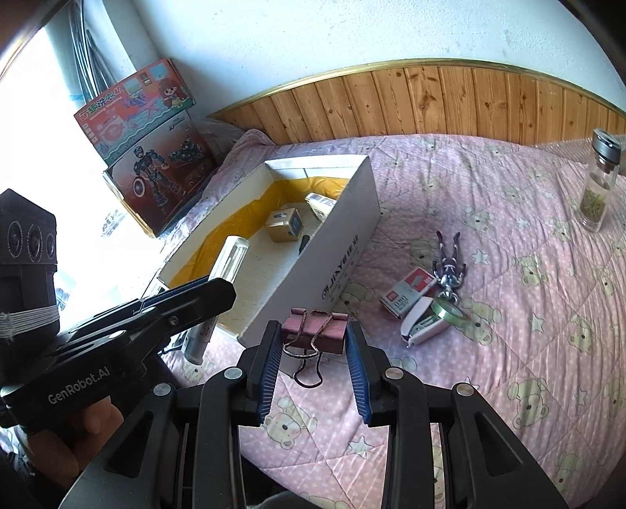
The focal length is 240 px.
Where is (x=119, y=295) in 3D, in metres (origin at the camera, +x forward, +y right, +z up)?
(0.599, -0.638, -0.099)

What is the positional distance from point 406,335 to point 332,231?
0.470 ft

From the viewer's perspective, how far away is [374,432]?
0.660ft

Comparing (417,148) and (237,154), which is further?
(237,154)

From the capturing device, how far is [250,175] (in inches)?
16.59

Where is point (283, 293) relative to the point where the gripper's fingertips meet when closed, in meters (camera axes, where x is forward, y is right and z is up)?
(0.092, -0.029, 0.010)

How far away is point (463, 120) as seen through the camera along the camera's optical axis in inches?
18.13

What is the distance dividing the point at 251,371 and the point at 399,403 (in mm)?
52

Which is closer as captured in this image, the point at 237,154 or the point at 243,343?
the point at 243,343

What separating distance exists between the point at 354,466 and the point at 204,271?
0.365m

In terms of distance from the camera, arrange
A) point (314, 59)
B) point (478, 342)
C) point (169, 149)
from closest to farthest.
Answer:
point (478, 342), point (314, 59), point (169, 149)

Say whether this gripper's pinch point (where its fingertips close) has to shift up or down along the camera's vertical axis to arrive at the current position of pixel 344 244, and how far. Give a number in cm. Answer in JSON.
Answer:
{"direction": "up", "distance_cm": 6.3}

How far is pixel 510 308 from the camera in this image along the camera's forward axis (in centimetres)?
22.4

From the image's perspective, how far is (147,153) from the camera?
64.8 centimetres

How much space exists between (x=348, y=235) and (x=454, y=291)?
0.521ft

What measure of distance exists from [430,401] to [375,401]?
19 millimetres

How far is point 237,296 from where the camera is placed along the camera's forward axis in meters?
0.396

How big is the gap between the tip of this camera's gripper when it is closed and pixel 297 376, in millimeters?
178

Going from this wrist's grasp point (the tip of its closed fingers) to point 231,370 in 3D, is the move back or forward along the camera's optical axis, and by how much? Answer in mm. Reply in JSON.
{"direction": "back", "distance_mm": 50}

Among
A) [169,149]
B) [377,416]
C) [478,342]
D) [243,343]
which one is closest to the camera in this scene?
[377,416]

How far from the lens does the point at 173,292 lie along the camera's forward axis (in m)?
0.127

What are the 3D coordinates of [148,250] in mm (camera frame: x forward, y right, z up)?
(697, -573, 51)

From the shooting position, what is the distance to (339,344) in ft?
0.367

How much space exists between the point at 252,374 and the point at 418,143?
65.1 cm

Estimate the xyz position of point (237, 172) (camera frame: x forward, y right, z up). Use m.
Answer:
(0.771, -0.264, 0.327)

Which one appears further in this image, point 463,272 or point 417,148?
point 417,148

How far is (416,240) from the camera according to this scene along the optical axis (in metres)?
0.347
